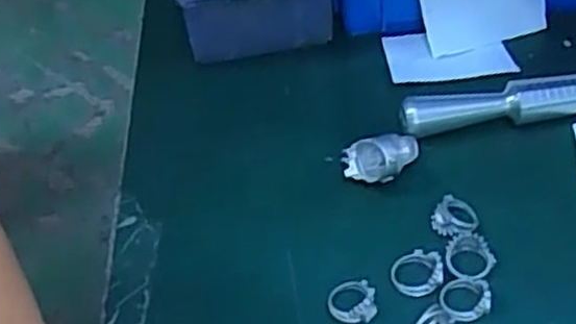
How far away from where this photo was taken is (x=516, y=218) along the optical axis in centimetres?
37.5

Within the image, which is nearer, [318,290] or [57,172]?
[318,290]

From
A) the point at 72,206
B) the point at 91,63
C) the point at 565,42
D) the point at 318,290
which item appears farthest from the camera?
the point at 91,63

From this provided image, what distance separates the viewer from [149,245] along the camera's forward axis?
0.39 metres

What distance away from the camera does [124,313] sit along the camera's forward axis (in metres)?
0.36

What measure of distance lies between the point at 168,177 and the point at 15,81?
1496mm

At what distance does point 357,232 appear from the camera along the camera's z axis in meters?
0.38

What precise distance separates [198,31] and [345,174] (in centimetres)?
14.0

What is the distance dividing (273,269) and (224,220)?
4.6 cm

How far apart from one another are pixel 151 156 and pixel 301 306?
0.14 metres

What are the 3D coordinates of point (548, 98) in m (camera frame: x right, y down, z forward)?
(0.138, -0.034, 0.410)

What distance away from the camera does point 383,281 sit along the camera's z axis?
353 mm

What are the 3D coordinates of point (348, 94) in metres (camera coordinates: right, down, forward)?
(0.035, -0.040, 0.452)

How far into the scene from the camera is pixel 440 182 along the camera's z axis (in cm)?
39.8

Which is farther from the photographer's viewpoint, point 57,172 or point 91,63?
point 91,63

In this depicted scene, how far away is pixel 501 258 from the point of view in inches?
14.15

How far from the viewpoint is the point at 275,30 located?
1.554 ft

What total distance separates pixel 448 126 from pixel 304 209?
9.0cm

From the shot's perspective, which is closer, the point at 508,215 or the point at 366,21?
the point at 508,215

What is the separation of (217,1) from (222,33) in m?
0.03

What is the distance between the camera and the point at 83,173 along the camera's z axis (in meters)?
1.49

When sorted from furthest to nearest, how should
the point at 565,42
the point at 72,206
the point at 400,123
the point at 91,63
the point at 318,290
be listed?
1. the point at 91,63
2. the point at 72,206
3. the point at 565,42
4. the point at 400,123
5. the point at 318,290

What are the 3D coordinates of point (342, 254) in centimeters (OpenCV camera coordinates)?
(2.6, 4.4, 37.0)
